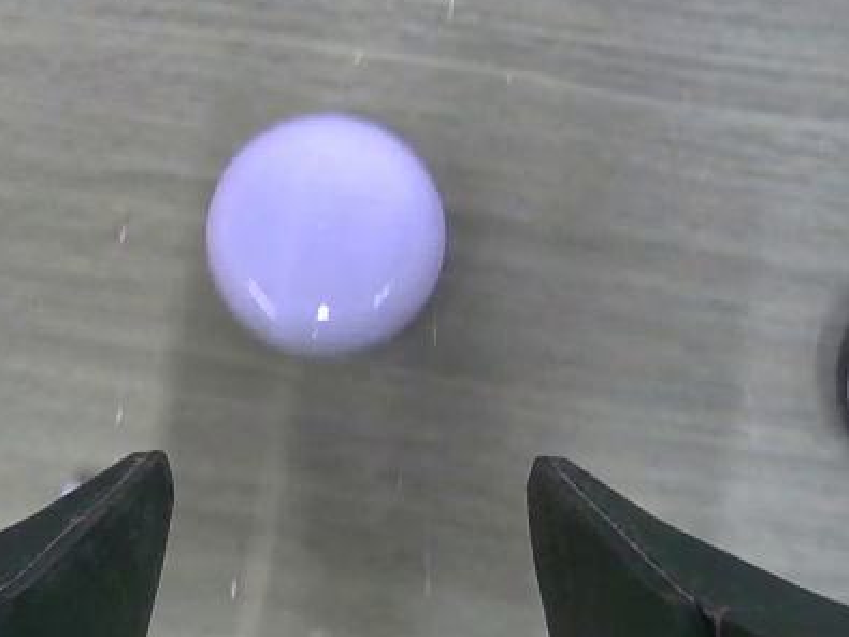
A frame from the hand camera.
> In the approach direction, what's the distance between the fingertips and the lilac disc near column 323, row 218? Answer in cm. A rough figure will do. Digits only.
5
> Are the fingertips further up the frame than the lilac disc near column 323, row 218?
no
